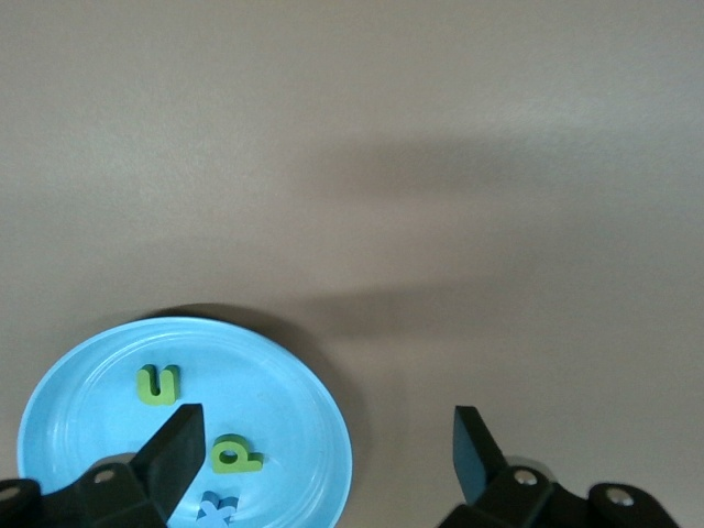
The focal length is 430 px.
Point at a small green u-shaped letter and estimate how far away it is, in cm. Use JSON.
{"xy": [162, 393], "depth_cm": 26.2}
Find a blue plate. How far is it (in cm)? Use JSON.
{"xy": [86, 415], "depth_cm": 26.7}
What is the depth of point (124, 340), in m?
0.251
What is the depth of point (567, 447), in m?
0.307
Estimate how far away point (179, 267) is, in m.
0.258
